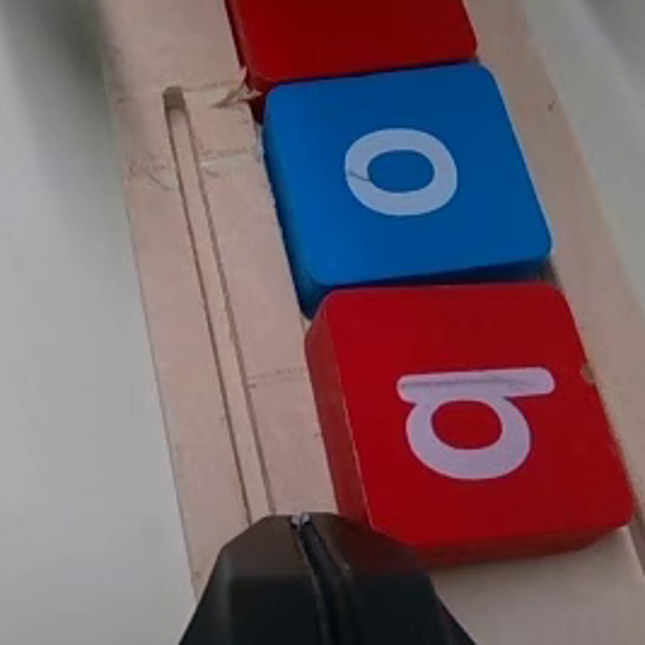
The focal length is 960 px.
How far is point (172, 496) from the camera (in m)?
0.105
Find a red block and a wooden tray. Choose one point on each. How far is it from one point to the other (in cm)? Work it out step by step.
Red block: at (472, 448), depth ≈ 9.5 cm
Wooden tray: at (634, 641), depth ≈ 9.7 cm
Gap in the image plane ≈ 2.6 cm
Depth gap = 9.7 - 9.5 = 0.2 cm
Distance = √(gap in the image plane² + depth gap²) = √(2.6² + 0.2²) = 2.6 cm
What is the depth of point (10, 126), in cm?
12.2
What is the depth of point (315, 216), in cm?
10.5
